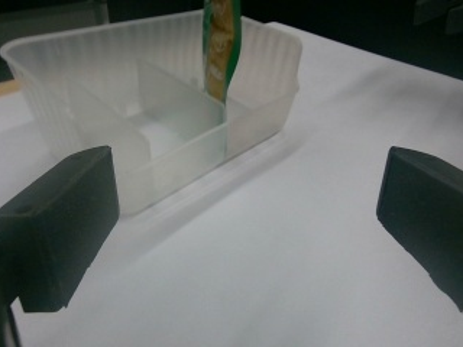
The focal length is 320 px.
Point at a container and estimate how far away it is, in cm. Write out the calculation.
Position in the image: (110, 77)
Endpoints: (42, 131), (295, 91)
Size in pixels = √((295 − 42)² + (131 − 91)²) = 256 px
Physical size ≈ 22.5 cm
Distance = focal length × physical size ÷ size in pixels = 320 × 22.5 ÷ 256 = 28.1 cm
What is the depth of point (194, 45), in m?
0.361
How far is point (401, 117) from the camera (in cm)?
40.4
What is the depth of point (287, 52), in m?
0.319
